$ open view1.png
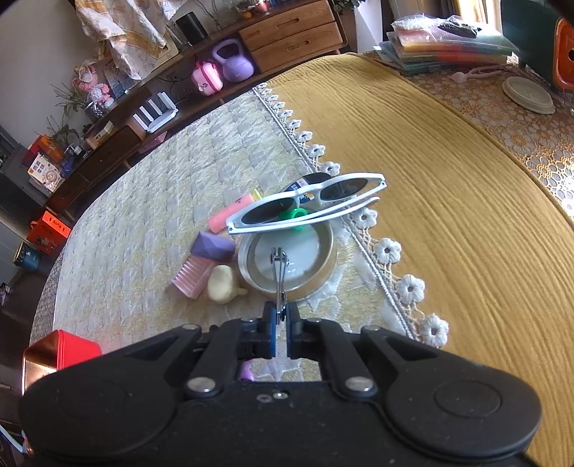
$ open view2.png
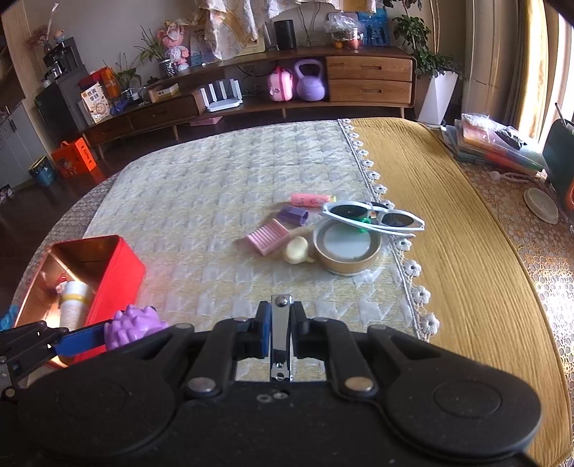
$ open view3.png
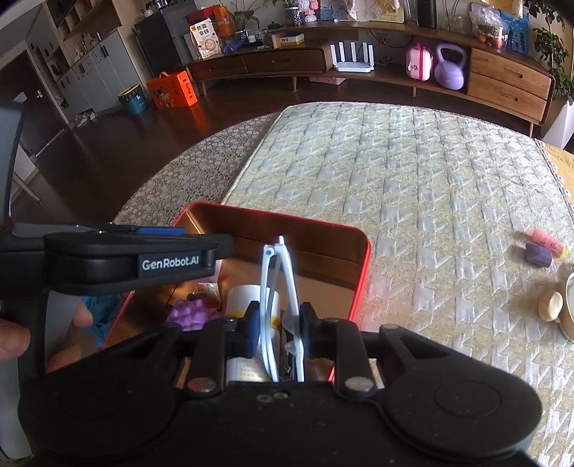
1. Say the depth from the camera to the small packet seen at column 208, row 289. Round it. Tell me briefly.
24 cm or so.
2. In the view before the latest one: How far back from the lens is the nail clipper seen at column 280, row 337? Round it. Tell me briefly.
Estimated at 10 cm.
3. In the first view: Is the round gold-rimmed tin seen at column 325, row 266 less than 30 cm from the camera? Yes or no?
yes
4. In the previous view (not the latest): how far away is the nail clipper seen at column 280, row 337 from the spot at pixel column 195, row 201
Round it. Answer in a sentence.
I get 35 cm.
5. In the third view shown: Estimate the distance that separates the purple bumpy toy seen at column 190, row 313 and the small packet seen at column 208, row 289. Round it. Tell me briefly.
Somewhere around 4 cm.
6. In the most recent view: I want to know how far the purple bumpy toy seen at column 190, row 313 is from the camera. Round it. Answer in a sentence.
I'd say 20 cm.
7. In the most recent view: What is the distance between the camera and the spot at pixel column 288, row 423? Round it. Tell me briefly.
About 5 cm.
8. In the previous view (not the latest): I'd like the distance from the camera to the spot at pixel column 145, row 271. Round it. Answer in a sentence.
The spot at pixel column 145, row 271 sits about 33 cm away.
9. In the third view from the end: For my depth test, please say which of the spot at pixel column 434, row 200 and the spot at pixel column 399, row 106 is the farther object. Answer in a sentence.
The spot at pixel column 399, row 106 is further away.
